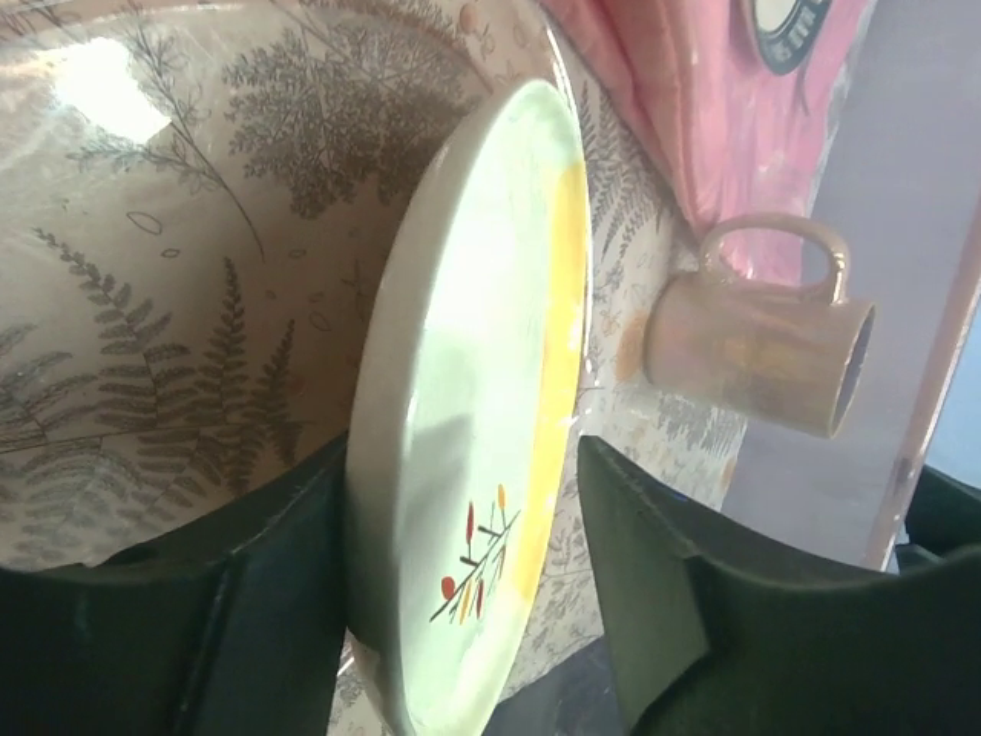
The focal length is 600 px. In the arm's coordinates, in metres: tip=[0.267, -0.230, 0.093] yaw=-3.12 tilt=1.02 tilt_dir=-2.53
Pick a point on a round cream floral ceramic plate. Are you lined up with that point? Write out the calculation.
Round cream floral ceramic plate: pixel (212, 164)
Going straight down, the gripper lands at: (292, 379)
Offset right in the image ≈ -0.017 m
Offset up in the image ≈ 0.064 m
Image right, in the arm's axes = (cos(yaw), sin(yaw)) = (cos(-3.12), sin(-3.12)) = (-1.000, -0.022)
Image up, in the arm's axes = (-sin(yaw), cos(yaw)) = (0.022, -1.000)
Move = offset right × image right + offset up × image up = -0.017 × (-1.000, -0.022) + 0.064 × (0.022, -1.000) = (0.018, -0.064) m
Goal = tip + move = (0.267, -0.230) + (0.018, -0.064) = (0.285, -0.294) m
Length of the move = √(0.018² + (-0.064)²) = 0.066 m
Lined up (within 0.02 m)? 0.066 ≥ 0.02, so no
